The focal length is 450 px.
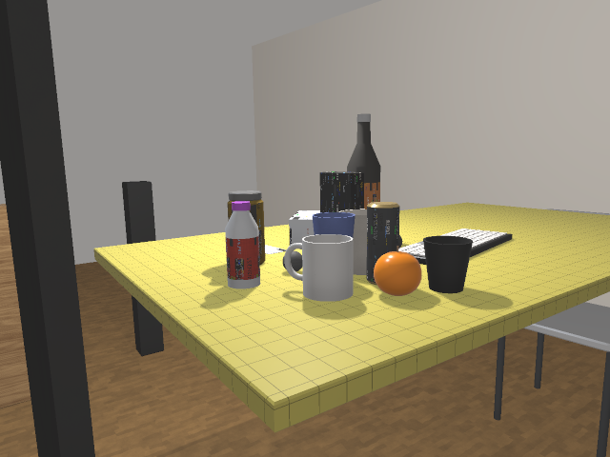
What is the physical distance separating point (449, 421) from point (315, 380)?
1689 millimetres

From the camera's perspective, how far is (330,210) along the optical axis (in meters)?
0.98

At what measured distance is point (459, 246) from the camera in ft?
2.19

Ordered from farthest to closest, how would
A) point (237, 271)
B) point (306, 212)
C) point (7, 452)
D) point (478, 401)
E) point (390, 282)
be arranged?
point (478, 401), point (7, 452), point (306, 212), point (237, 271), point (390, 282)

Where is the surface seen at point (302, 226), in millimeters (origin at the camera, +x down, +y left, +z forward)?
(-6, 6, 1046)

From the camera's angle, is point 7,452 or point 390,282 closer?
point 390,282

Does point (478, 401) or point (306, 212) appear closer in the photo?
point (306, 212)

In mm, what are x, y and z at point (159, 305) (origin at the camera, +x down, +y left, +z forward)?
(114, 216, 666)

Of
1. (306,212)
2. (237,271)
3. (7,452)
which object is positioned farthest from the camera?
(7,452)

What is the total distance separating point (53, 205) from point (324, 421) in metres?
1.83

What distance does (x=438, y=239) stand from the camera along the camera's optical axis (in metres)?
0.74

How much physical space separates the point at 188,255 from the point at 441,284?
554mm

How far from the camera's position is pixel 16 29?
0.25 metres

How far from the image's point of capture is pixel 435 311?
0.61 m

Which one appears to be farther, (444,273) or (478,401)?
(478,401)

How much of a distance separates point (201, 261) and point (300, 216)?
27.4 cm

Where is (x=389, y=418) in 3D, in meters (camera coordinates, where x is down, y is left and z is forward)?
(0.805, -0.357, 1.901)

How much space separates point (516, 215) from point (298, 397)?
1.31 metres

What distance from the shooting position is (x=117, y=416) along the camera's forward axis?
1952 millimetres

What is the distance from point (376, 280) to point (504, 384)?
72.42 inches

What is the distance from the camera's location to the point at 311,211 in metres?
1.17

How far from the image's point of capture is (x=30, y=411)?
2.00 metres

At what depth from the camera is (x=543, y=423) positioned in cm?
184.8
